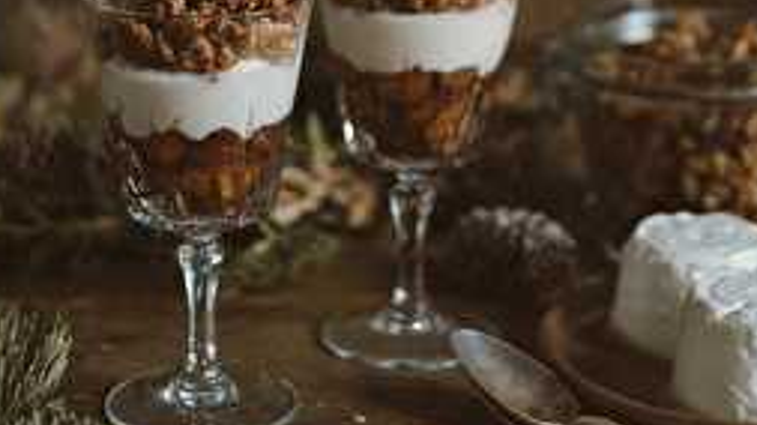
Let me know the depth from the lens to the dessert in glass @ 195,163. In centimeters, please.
94.4 cm or so.

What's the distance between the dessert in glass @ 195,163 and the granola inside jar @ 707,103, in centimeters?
approx 21.5 cm

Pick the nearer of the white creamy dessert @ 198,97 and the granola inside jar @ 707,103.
The white creamy dessert sits closer.

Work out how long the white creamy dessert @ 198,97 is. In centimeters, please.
Around 6.0 cm long.

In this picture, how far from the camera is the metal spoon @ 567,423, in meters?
The camera is 0.930 m from the metal spoon @ 567,423.

